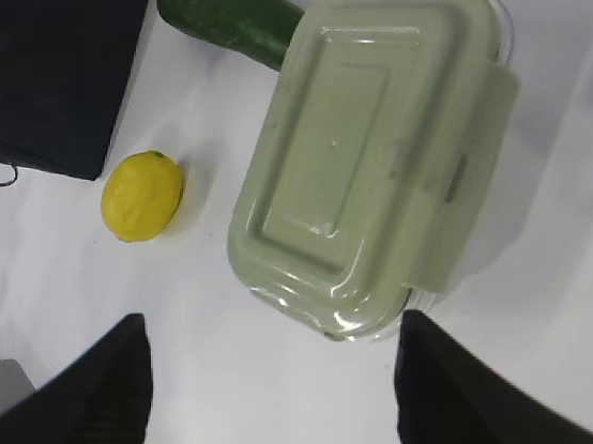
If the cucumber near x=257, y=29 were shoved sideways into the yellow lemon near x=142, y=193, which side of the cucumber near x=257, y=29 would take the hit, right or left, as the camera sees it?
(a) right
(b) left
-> b
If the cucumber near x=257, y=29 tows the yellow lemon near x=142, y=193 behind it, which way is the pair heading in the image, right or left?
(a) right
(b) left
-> a
